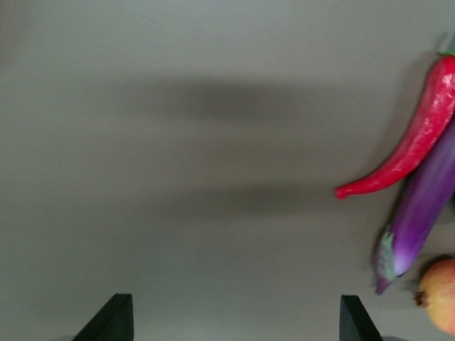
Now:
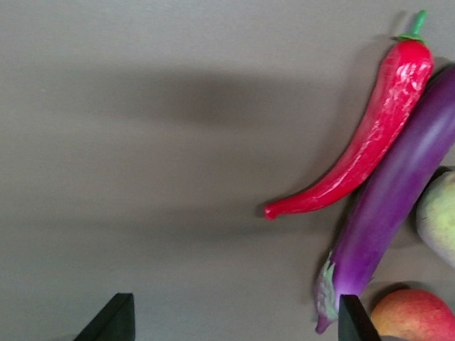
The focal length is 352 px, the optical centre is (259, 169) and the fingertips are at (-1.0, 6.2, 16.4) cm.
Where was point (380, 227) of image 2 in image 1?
[430, 203]
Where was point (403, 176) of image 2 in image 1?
[448, 162]
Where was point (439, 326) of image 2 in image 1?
out of view
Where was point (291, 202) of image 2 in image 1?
[356, 185]
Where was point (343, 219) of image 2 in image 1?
[399, 197]
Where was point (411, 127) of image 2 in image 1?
[454, 122]
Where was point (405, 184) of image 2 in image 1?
[450, 168]
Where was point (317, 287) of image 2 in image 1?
[376, 255]
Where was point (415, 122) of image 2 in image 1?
out of view
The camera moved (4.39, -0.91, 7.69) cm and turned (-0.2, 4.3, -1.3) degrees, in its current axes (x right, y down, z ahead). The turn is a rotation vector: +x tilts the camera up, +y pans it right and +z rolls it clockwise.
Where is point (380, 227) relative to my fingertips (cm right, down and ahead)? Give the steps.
Same point in image 1: (430, 203)
Lens distortion: small
With the camera's turn undone = (430, 203) rotated by (0.2, -4.3, 1.3) degrees = (398, 204)
Shift in y = 204 - 227 = -23 px
Pixels from centre = 204 - 169 = 35 px
Depth = (focal length × move down - pixels from centre × move ahead) / shift = (352 × (-0.91) - 35 × 7.69) / (-23) = (-320.32 - 269.15) / (-23) = -589.47 / (-23) = 25.6 cm
Right of the camera = (x - centre x) × depth / focal length = (380 - 259) × 25.6 / 352 = 8.8 cm
Down from the camera = (y - centre y) × depth / focal length = (227 - 169) × 25.6 / 352 = 4.2 cm
Offset = (right, down, depth) - fingertips = (8.8, 4.2, 25.6) - (-1.0, 6.2, 16.4) = (9.8, -2.0, 9.2) cm
Between the fingers? no
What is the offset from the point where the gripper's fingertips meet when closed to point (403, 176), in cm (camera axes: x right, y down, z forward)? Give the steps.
Same point in image 1: (448, 162)
Lens distortion: small, but the point shifts too little to triangulate reliably
Depth ≈ 23.9 cm
Right of the camera = (x - centre x) × depth / focal length = (403 - 259) × 23.9 / 352 = 9.8 cm
Down from the camera = (y - centre y) × depth / focal length = (176 - 169) × 23.9 / 352 = 0.5 cm
Offset = (right, down, depth) - fingertips = (9.8, 0.5, 23.9) - (-1.0, 6.2, 16.4) = (10.8, -5.7, 7.5) cm
Between the fingers? no
